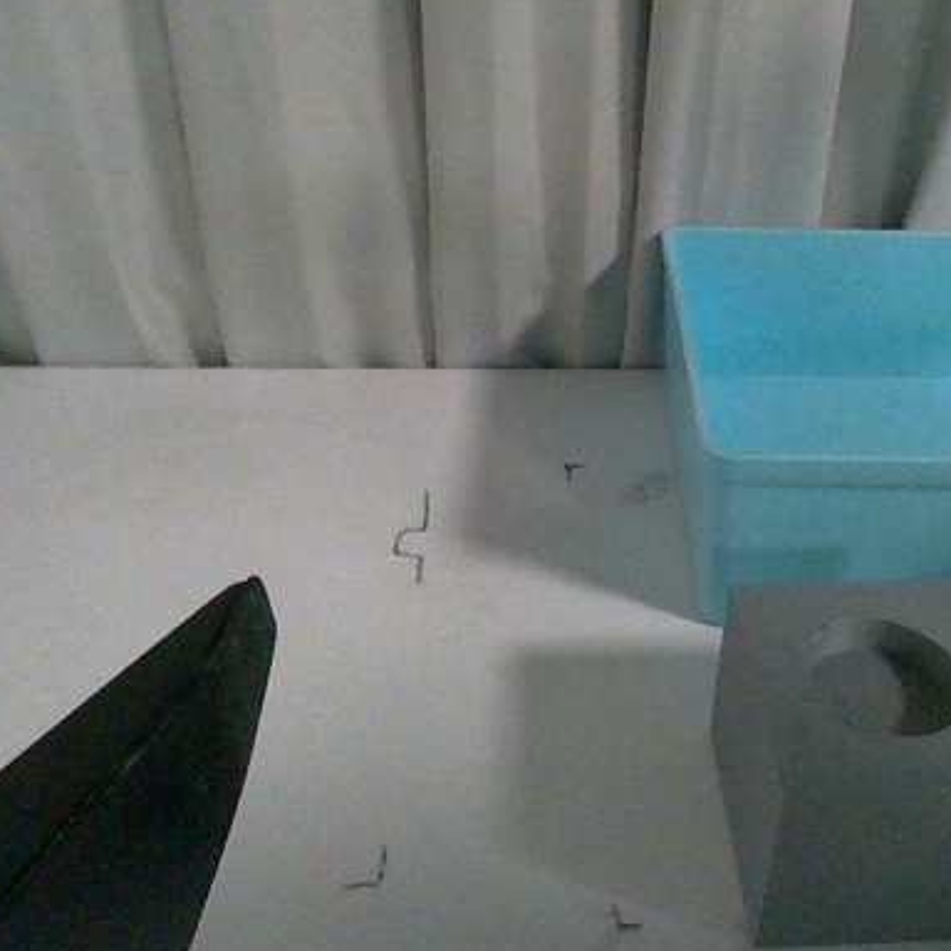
<question>Across and up/down, how far is the rectangular-recess gray cube located at x=897, y=766 from where the TCP is pointing?
A: 90 mm left, then 175 mm down B: 90 mm right, then 175 mm up C: 90 mm right, then 175 mm down D: 90 mm left, then 175 mm up</question>
<answer>C</answer>
<question>Robot, how far forward along the tool axis is the rectangular-recess gray cube located at x=897, y=766 from your fingertips?
A: 118 mm B: 519 mm C: 247 mm</question>
<answer>A</answer>
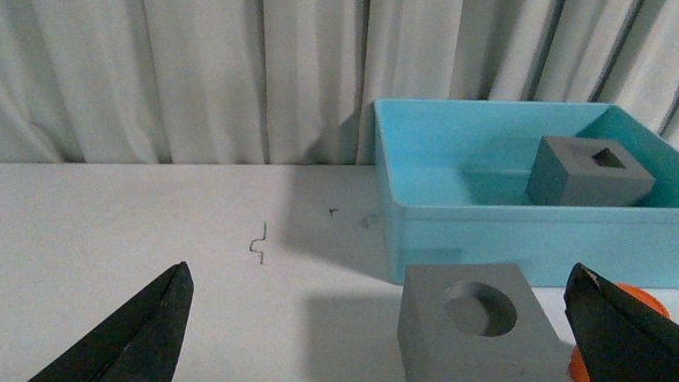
<question>Robot, how far forward along the tool axis is the rectangular-recess gray cube located at x=577, y=171 from your fingertips?
A: 329 mm B: 153 mm</question>
<answer>A</answer>
